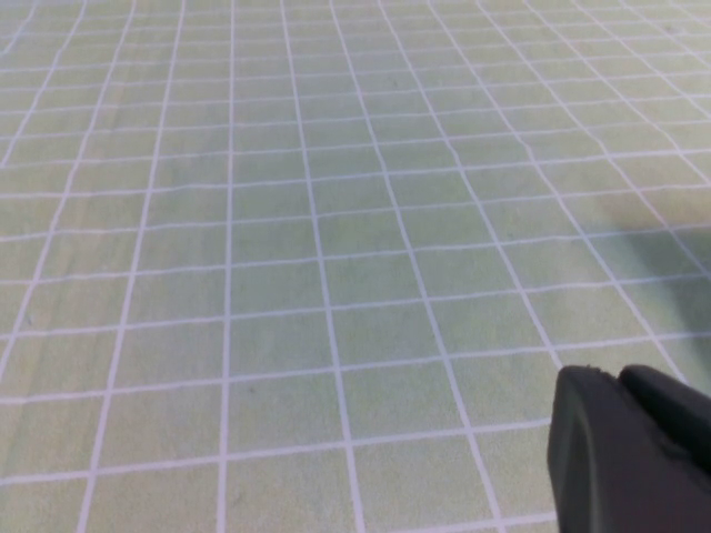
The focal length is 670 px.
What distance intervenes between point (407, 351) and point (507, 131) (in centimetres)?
21.5

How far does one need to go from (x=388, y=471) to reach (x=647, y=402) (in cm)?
16.2

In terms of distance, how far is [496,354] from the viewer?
29.0 centimetres

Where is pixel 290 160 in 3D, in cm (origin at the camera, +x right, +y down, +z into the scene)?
(-3.8, -7.3, 42.2)

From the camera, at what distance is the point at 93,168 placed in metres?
0.416

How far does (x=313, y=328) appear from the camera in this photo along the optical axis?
304 millimetres

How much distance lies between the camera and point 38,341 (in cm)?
30.0

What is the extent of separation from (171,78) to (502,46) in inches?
10.60

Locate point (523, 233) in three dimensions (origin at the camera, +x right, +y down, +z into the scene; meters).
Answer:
(0.092, -0.023, 0.358)

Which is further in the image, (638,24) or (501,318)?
(638,24)

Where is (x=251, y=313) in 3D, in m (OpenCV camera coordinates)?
(-0.047, 0.018, 0.313)

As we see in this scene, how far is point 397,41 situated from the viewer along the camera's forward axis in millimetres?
569

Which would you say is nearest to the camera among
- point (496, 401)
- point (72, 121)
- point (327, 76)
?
point (496, 401)

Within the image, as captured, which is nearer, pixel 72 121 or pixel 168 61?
pixel 72 121

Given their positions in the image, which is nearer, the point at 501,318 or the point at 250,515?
the point at 250,515

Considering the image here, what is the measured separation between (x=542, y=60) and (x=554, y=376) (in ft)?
1.109

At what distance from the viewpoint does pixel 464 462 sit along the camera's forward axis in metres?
0.248

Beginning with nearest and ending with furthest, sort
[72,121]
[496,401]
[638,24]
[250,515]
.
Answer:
[250,515] → [496,401] → [72,121] → [638,24]

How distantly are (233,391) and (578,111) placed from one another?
32.2 centimetres

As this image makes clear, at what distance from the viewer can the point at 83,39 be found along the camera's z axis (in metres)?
0.581

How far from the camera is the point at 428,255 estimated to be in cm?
34.5

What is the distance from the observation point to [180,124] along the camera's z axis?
0.460 meters

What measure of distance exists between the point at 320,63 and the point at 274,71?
0.038 metres
